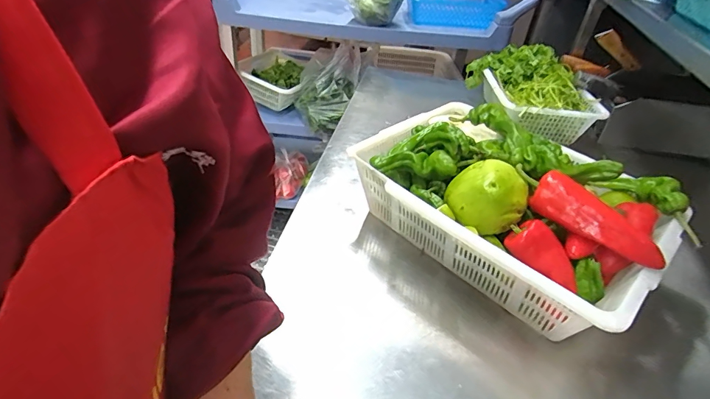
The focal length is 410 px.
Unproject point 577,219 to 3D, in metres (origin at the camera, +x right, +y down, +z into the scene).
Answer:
(0.251, 0.023, 0.461)

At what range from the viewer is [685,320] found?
55.5cm

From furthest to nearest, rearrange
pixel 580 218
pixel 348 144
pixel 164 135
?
pixel 348 144, pixel 580 218, pixel 164 135

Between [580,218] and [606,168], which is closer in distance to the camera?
[580,218]

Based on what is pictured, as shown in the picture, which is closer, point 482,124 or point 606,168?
point 606,168

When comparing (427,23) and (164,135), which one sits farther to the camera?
(427,23)

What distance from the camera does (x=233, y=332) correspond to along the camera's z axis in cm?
31.3

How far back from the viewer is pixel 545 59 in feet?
3.23

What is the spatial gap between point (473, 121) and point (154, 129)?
0.56 metres

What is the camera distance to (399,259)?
0.56 m

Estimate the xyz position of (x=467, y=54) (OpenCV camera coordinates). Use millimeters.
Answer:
(469, -605, 1713)

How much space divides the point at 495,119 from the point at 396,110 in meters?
0.33

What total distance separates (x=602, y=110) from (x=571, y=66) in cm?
21.1

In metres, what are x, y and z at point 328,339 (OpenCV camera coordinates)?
(-0.040, 0.213, 0.626)

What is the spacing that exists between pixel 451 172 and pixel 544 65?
1.901ft

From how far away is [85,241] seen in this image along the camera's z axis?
0.14m

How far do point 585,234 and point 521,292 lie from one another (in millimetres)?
96

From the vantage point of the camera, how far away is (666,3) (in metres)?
0.80

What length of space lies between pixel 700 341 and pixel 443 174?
398mm

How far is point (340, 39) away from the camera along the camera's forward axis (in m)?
1.34

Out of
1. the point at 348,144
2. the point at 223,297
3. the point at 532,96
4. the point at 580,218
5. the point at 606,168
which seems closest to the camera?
the point at 223,297

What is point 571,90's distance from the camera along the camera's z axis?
3.035 feet

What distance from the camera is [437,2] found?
4.654 ft
